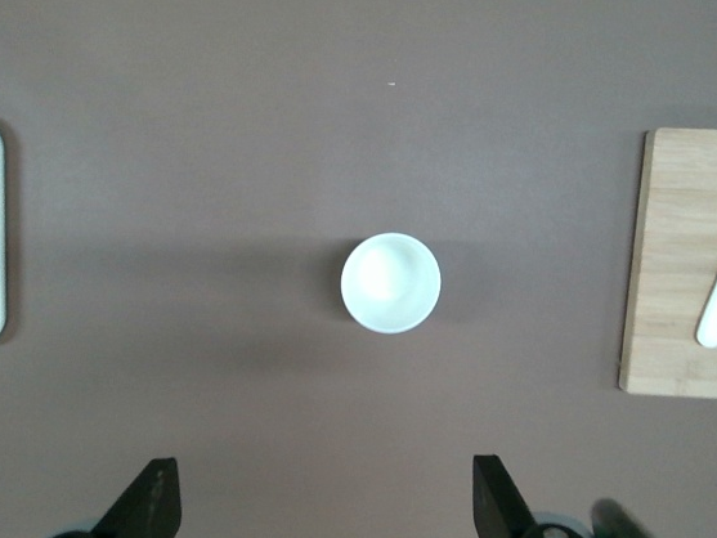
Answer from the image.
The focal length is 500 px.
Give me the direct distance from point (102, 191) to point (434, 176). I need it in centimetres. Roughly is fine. Roughly 31 cm.
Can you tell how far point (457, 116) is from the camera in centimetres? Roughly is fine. Roughly 45 cm.
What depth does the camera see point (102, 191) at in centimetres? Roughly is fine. Roughly 46 cm.
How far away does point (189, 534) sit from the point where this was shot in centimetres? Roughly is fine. Roughly 49 cm.
